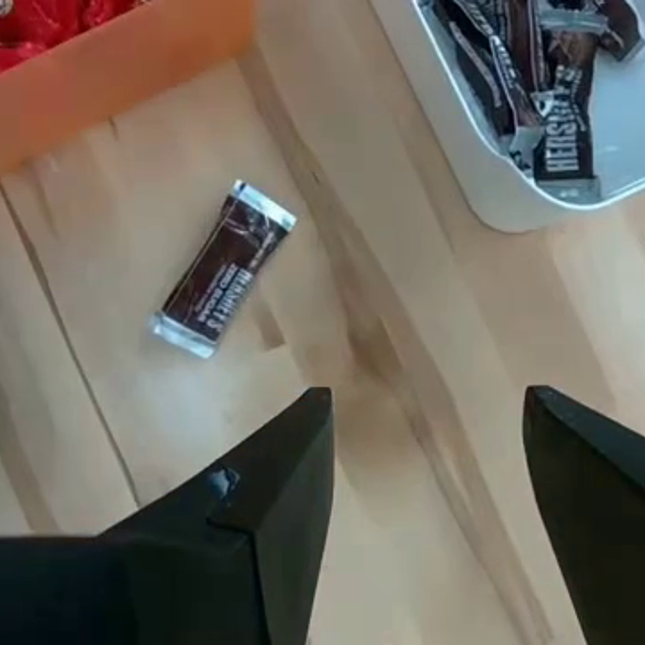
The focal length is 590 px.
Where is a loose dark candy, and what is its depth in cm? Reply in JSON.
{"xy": [226, 269], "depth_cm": 25.1}
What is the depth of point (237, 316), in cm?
26.2
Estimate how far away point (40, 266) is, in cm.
25.4
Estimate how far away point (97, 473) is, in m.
0.250
